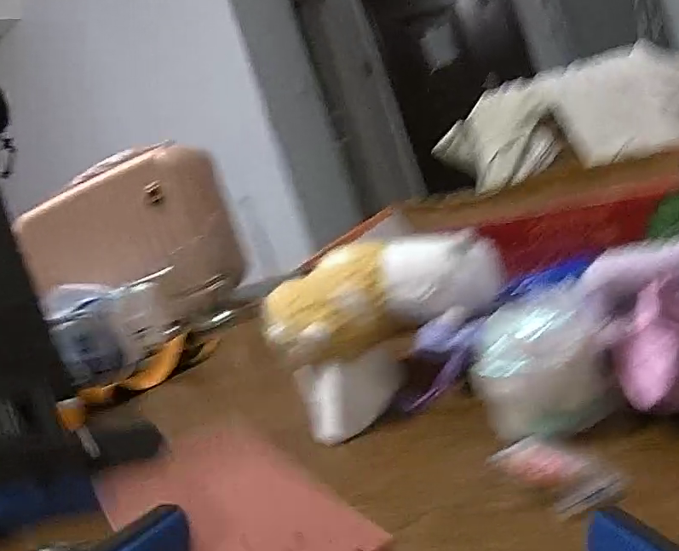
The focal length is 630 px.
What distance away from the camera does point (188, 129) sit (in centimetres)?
313.5

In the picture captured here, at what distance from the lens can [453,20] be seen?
4645mm

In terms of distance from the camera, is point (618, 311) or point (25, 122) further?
point (25, 122)

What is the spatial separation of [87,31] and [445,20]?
2.74 m

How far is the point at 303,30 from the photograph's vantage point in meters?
3.99

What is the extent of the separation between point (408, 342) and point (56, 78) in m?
3.52

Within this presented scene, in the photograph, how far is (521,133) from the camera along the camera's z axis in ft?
4.21

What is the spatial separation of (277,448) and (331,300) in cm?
9.2

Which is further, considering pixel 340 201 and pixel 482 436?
pixel 340 201

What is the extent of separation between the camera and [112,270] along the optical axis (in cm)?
83.1

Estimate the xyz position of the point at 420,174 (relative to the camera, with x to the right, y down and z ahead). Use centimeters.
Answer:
(64.0, -82.5, 506.4)

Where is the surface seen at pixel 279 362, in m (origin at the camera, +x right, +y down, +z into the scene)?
(-0.050, 0.072, 0.530)

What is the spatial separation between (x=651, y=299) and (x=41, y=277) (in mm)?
835

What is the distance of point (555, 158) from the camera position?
1.27 metres

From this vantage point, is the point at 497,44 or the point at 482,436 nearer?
the point at 482,436

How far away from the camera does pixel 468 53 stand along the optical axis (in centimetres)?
468.1

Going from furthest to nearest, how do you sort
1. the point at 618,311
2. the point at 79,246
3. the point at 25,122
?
1. the point at 25,122
2. the point at 79,246
3. the point at 618,311

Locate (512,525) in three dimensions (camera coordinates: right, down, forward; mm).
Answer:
(63, 91, 215)

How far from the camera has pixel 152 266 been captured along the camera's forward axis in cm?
82.1

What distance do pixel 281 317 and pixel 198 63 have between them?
2973mm

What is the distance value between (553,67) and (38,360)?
15.208 feet

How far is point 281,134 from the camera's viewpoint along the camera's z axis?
313.8cm

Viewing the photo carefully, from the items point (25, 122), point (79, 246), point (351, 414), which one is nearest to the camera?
point (351, 414)
